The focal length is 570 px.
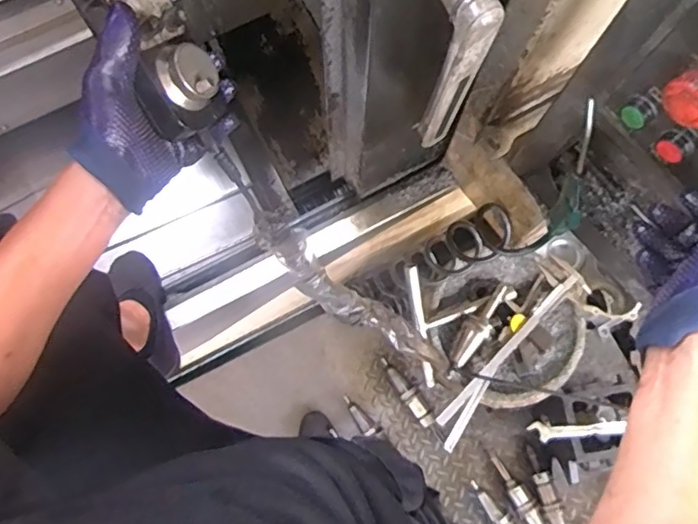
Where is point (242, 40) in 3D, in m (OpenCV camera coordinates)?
(-0.294, -0.612, 1.589)

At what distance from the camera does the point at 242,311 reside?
1.012 m

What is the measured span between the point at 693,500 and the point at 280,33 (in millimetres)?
1503

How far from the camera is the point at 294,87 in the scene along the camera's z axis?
1.691 meters

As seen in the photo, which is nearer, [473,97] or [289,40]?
[473,97]

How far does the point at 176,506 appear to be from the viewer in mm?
477

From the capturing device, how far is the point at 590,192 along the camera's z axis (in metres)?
0.711

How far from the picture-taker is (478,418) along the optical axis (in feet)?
4.498

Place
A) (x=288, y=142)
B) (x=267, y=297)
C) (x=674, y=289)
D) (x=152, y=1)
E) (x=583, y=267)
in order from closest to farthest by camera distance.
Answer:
(x=674, y=289) → (x=152, y=1) → (x=267, y=297) → (x=583, y=267) → (x=288, y=142)

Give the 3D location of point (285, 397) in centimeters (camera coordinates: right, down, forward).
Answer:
(-15.2, 32.5, 137.5)

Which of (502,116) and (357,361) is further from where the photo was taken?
(357,361)

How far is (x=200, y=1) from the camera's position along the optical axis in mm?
1098

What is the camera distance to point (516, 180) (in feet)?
2.589

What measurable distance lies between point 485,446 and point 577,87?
3.275ft

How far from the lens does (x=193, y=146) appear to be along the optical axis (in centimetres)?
52.3

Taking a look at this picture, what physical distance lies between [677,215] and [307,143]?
1.123 m

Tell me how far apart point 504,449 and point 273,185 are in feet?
2.745

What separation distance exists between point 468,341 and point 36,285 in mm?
786

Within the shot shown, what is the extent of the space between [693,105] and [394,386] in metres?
1.035

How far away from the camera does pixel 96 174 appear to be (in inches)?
17.33

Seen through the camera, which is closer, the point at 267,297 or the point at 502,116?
the point at 502,116

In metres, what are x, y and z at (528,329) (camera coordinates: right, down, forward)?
(0.336, 0.126, 1.077)

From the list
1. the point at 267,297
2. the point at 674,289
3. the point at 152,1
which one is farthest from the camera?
the point at 267,297
